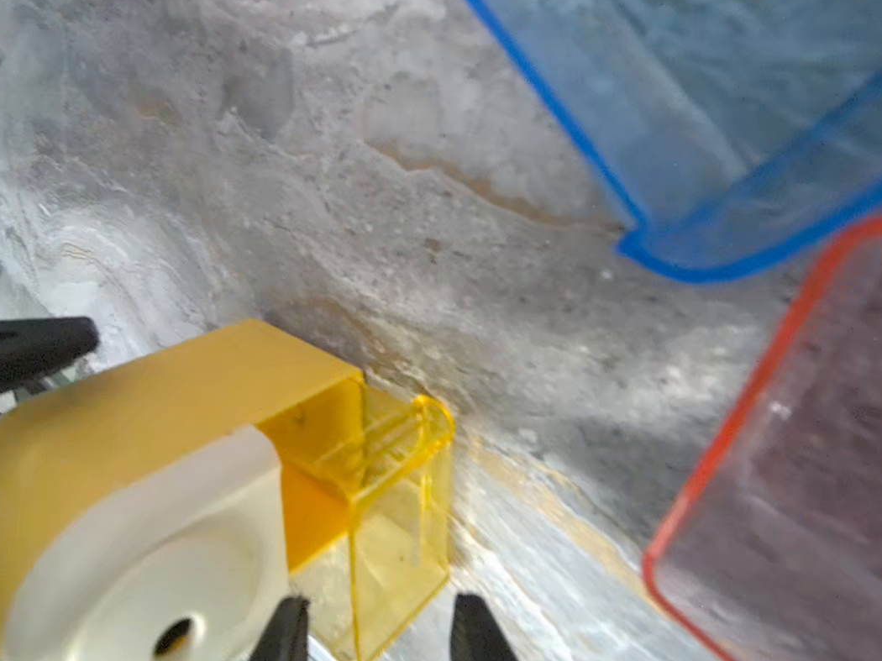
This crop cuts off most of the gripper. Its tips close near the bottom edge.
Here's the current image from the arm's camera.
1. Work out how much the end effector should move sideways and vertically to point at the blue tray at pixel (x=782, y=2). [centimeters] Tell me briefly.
4.8 centimetres to the right and 8.8 centimetres up.
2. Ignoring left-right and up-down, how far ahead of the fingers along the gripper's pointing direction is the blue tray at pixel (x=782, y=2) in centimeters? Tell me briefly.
Still 1.6 centimetres.
